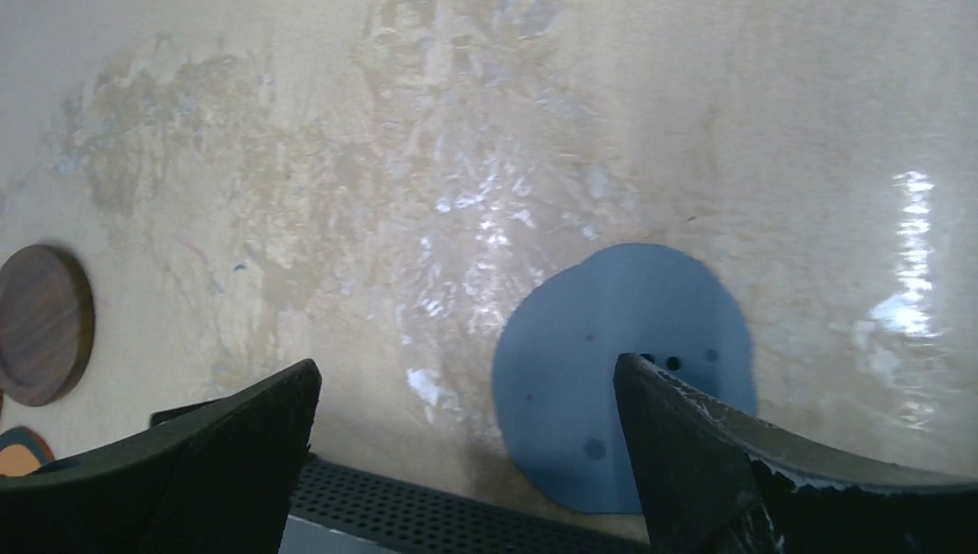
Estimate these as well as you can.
Is it false that the grey-blue coaster @ x=640, y=300 sits left of the photo's centre?
=> Yes
With the camera held level facing south, which way from centre lies the brown wood coaster @ x=45, y=291, west or east?
=> East
